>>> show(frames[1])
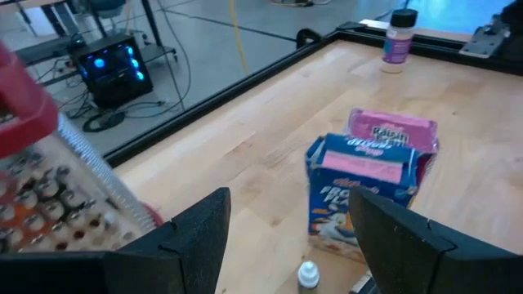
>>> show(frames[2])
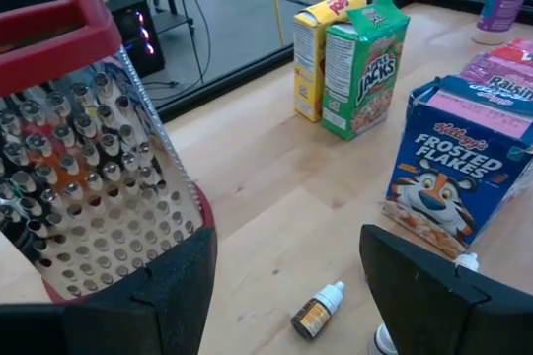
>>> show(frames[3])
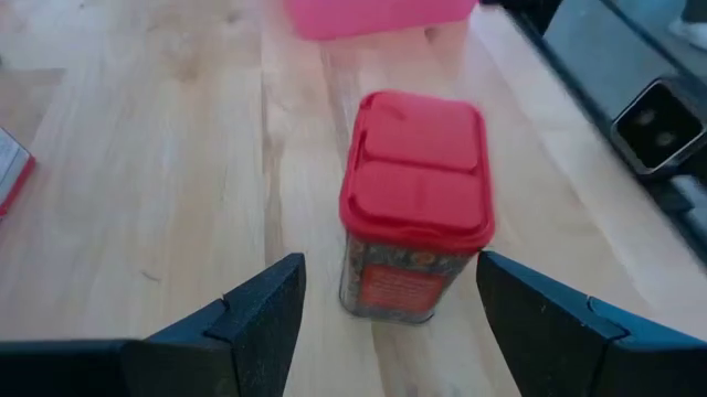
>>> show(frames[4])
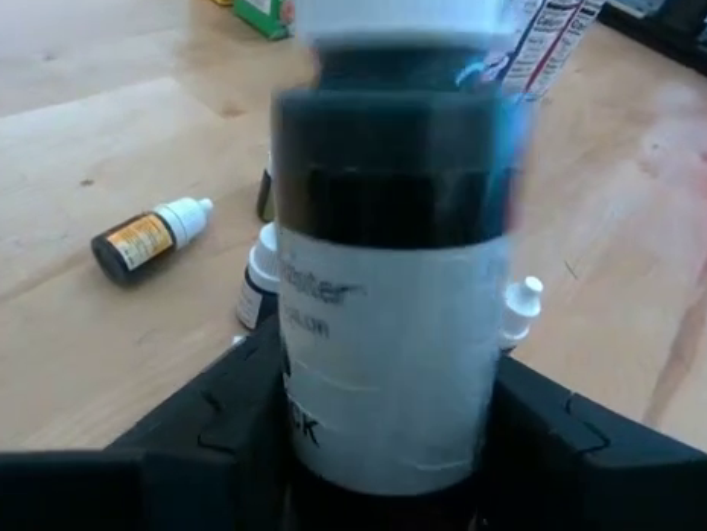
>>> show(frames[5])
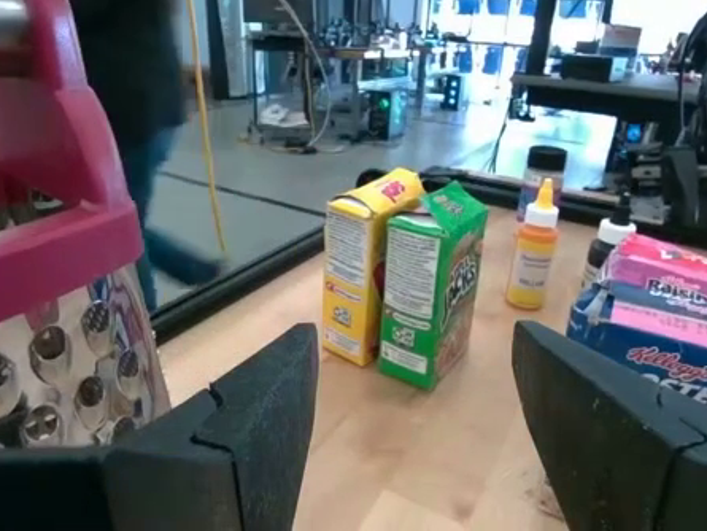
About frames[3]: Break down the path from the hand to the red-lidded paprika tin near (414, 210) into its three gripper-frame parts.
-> Right 0.6 centimetres, up 1.9 centimetres, back 0.3 centimetres
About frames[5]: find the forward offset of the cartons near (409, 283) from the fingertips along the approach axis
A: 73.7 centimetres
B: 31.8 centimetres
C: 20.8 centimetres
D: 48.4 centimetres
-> C
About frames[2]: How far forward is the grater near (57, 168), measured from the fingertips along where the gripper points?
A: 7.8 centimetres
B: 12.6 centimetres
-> A
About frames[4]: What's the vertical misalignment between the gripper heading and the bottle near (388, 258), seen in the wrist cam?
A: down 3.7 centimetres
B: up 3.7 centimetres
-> B
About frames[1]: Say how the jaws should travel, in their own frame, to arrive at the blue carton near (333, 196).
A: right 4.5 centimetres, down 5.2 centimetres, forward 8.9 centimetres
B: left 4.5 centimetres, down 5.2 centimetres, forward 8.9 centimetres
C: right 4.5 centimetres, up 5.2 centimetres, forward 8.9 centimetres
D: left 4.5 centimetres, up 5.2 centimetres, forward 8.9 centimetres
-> A
